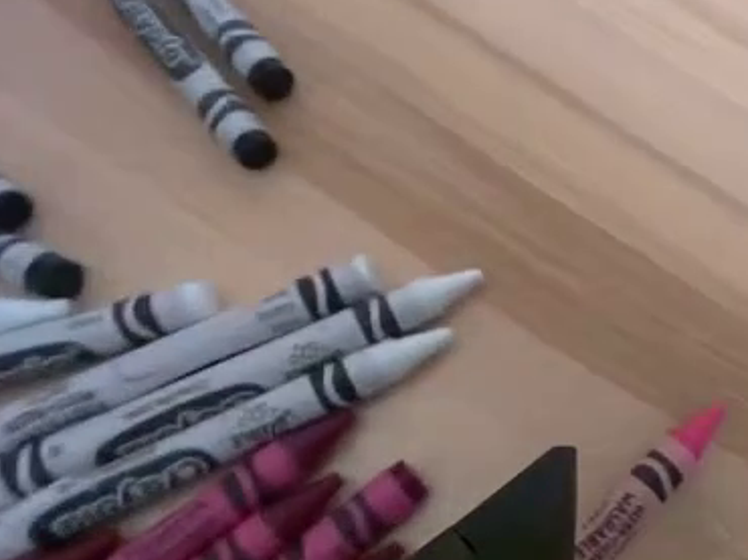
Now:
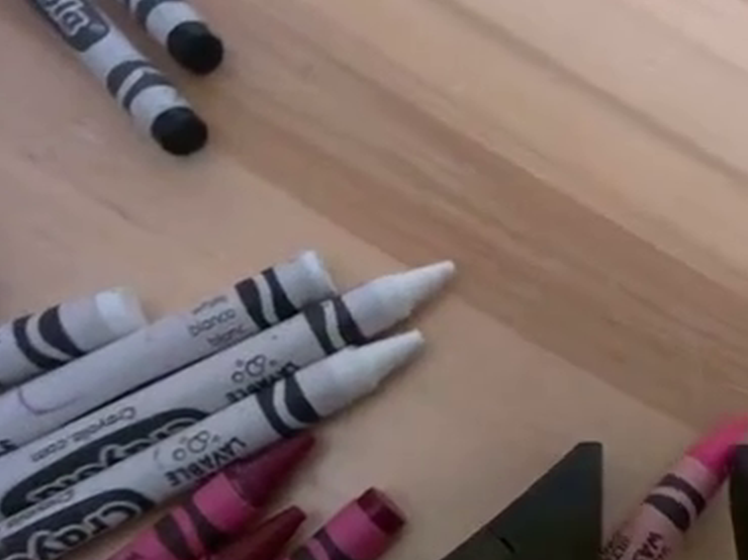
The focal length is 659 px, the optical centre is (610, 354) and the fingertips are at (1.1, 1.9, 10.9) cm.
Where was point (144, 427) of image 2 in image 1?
[215, 397]
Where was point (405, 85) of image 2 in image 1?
[448, 118]
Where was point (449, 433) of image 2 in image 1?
[469, 417]
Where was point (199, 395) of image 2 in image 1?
[261, 372]
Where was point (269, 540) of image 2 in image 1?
[313, 500]
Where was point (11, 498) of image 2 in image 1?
[105, 449]
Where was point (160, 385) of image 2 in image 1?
[229, 362]
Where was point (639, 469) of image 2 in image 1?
[631, 454]
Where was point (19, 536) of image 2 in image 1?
[110, 481]
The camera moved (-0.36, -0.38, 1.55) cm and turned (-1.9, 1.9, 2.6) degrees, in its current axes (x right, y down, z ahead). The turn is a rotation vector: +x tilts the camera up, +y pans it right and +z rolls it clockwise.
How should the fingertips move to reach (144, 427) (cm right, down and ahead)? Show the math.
In image 1: (215, 397)
Lens distortion: small
Without the rotation = (215, 397) rotated by (1.9, -1.9, -2.6) degrees = (187, 394)
Parallax in x = 187 - 144 = 43 px
Pixels from centre = 187 - 610 = -423 px
Depth = (focal length · move right - pixels from centre · move ahead) / parallax = (659 · (-0.36) - (-423) · 1.55) / 43 = (-237.24 - (-655.65)) / 43 = 418.41 / 43 = 9.7 cm
Right of the camera = (x - centre x) · depth / focal length = (144 - 610) · 9.7 / 659 = -6.9 cm
Down from the camera = (y - centre y) · depth / focal length = (427 - 354) · 9.7 / 659 = 1.1 cm
Offset = (right, down, depth) - fingertips = (-6.9, 1.1, 9.7) - (1.1, 1.9, 10.9) = (-8.0, -0.8, -1.2) cm
Between the fingers? no
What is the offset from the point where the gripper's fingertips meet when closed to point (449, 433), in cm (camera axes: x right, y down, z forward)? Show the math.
In image 1: (469, 417)
Lens distortion: small
Without the rotation = (469, 417) rotated by (1.9, -1.9, -2.6) degrees = (449, 402)
Parallax in y = 402 - 433 = -31 px
Pixels from centre = 402 - 354 = 48 px
Depth = (focal length · move down - pixels from centre · move ahead) / parallax = (659 · (-0.38) - 48 · 1.55) / (-31) = (-250.42 - 74.4) / (-31) = -324.82 / (-31) = 10.5 cm
Right of the camera = (x - centre x) · depth / focal length = (449 - 610) · 10.5 / 659 = -2.6 cm
Down from the camera = (y - centre y) · depth / focal length = (433 - 354) · 10.5 / 659 = 1.3 cm
Offset = (right, down, depth) - fingertips = (-2.6, 1.3, 10.5) - (1.1, 1.9, 10.9) = (-3.7, -0.6, -0.4) cm
Between the fingers? maybe
